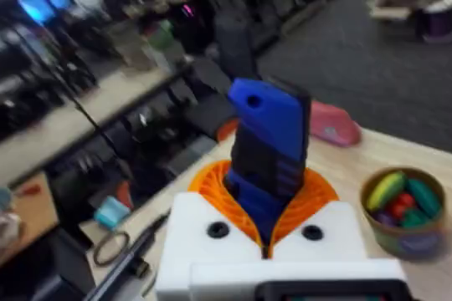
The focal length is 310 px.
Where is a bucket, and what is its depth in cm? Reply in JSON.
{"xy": [415, 242], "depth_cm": 49.5}
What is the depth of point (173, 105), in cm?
277.5
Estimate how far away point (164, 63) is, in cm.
228.7
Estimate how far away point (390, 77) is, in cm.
262.6
